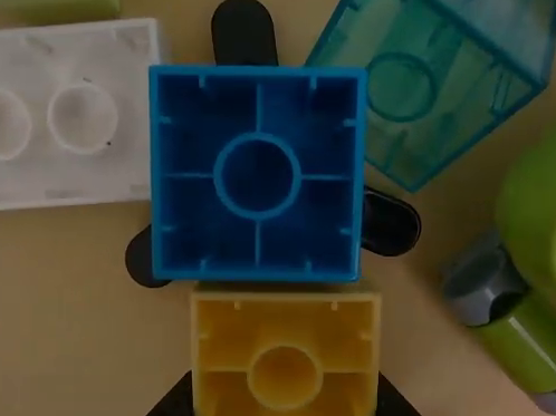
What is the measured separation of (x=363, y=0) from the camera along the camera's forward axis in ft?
0.220

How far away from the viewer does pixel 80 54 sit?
8.1 centimetres

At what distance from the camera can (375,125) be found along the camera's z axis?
8.1 centimetres

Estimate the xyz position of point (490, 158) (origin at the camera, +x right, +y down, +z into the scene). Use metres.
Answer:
(0.045, -0.010, 0.092)

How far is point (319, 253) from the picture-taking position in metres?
0.071

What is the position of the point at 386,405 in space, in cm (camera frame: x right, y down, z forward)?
(1.9, 3.4, 7.3)

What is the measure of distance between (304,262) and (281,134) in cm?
2.1

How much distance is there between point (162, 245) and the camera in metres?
0.066

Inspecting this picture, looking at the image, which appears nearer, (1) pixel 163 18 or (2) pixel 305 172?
(2) pixel 305 172

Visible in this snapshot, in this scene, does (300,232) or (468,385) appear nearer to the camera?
(300,232)

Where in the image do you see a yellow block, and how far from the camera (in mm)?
[285, 393], 72 mm

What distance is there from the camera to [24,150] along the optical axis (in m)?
0.081

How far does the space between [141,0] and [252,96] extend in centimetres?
4.3

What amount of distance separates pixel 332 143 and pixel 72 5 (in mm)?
58

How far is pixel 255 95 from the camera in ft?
0.225

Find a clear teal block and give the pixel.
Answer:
(439, 65)

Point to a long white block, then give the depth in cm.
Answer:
(36, 115), 8.1 cm

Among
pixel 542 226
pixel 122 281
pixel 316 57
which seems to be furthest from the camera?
pixel 122 281

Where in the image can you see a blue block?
(258,173)

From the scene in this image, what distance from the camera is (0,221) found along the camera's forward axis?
9.6cm
